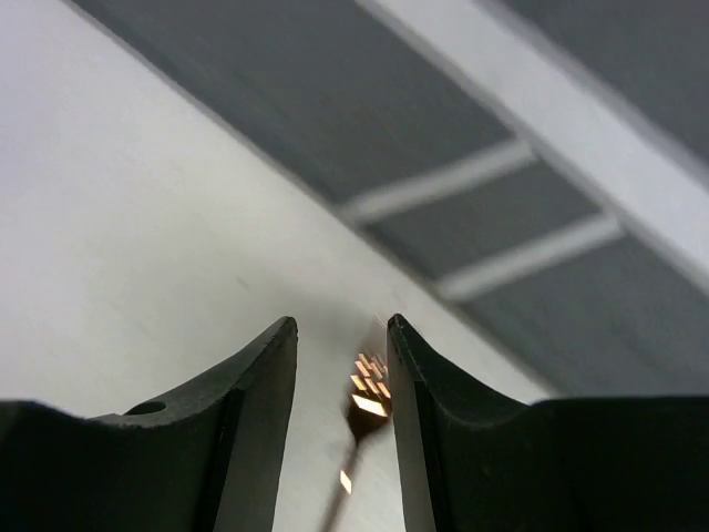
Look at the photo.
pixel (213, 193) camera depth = 210 millimetres
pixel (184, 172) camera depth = 212 millimetres
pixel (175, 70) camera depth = 212 millimetres
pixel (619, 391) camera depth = 183 millimetres
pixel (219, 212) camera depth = 209 millimetres
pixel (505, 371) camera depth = 190 millimetres
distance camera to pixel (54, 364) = 221 millimetres
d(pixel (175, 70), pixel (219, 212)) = 74 millimetres
